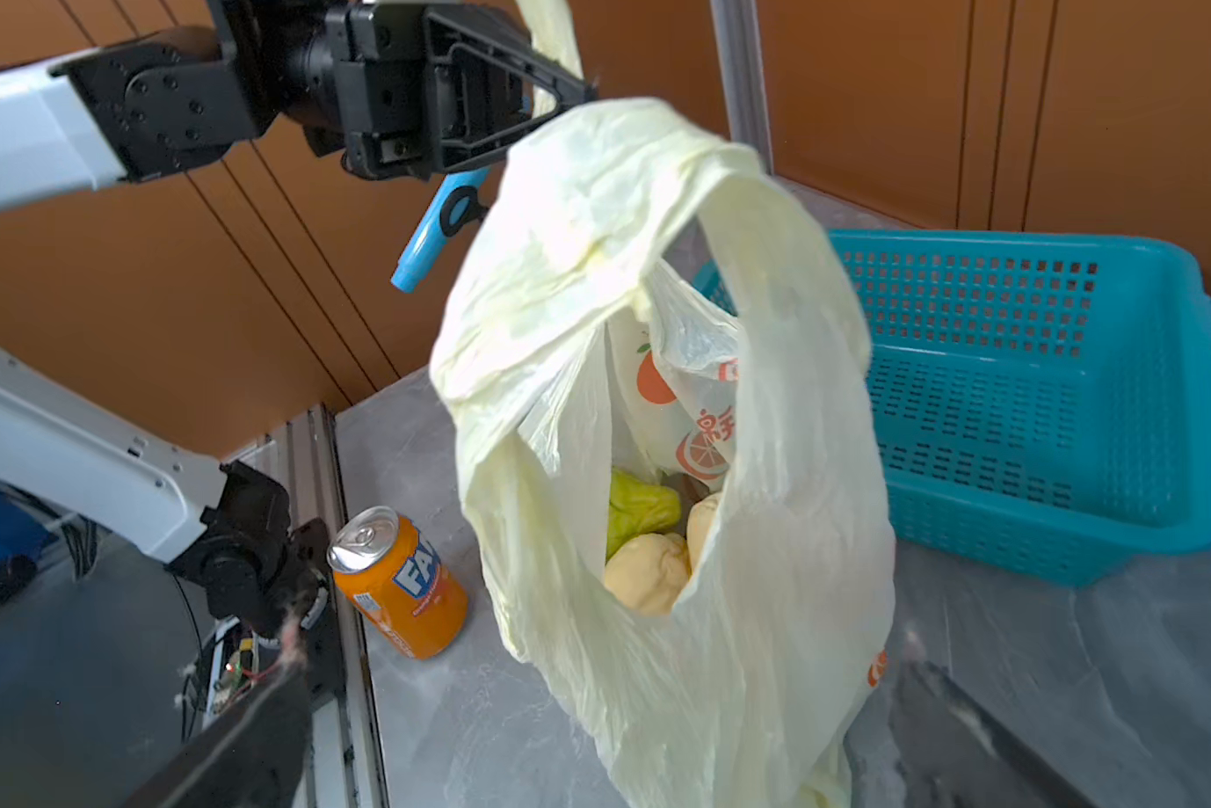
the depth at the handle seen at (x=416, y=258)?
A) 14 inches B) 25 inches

B

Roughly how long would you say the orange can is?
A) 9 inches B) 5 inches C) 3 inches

B

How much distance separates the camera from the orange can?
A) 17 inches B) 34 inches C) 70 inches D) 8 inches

A

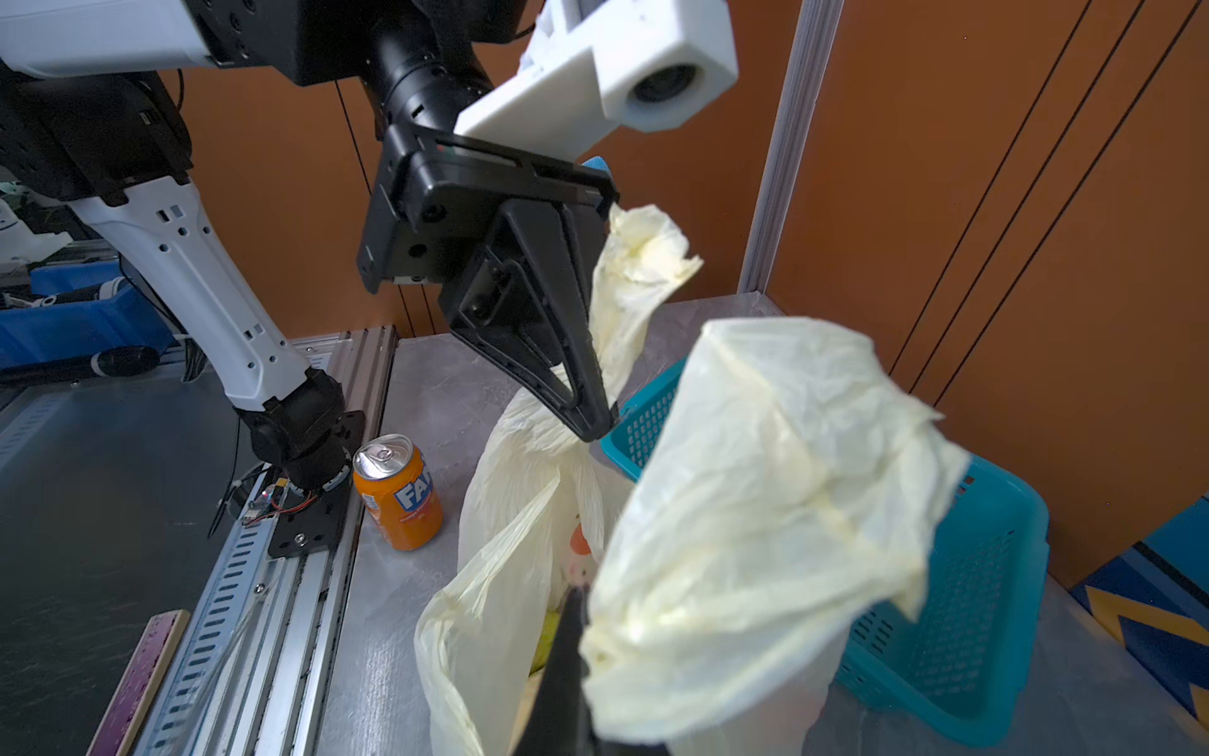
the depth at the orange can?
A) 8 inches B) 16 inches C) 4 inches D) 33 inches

B

